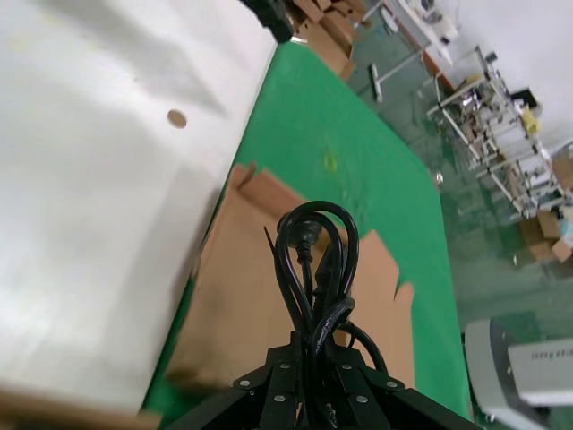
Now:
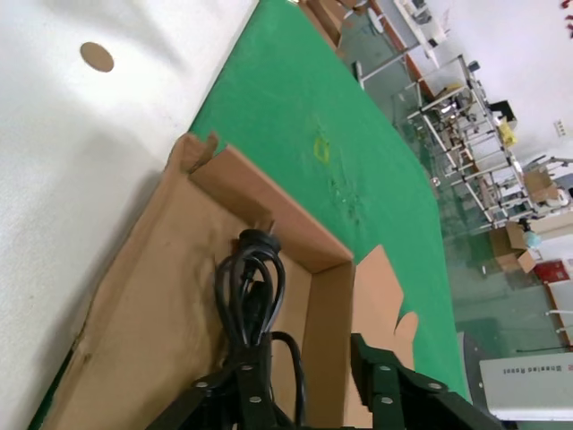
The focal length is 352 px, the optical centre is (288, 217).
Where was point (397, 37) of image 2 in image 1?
[411, 36]
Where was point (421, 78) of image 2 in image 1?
[439, 72]
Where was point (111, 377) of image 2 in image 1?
[206, 306]
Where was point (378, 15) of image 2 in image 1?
[391, 15]
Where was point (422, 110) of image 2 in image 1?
[440, 105]
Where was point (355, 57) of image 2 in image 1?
[371, 60]
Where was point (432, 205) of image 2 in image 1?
[434, 197]
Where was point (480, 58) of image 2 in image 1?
[498, 46]
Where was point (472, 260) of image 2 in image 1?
[503, 251]
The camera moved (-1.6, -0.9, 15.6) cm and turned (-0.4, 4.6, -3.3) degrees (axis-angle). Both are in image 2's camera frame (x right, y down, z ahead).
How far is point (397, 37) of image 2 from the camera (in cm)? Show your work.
Match in image 1: (411, 36)
Lens distortion: small
Without the rotation = (411, 36) rotated by (0.4, -4.6, 3.3) degrees = (390, 44)
Disparity in x = 390 - 397 = -7 px, too small to triangulate
Estimated depth ≈ 457.4 cm
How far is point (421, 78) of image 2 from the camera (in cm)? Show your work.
Match in image 1: (439, 72)
Lens distortion: small
Without the rotation = (439, 72) rotated by (0.4, -4.6, 3.3) degrees = (415, 82)
Disparity in x = 415 - 421 = -6 px, too small to triangulate
Estimated depth ≈ 467.3 cm
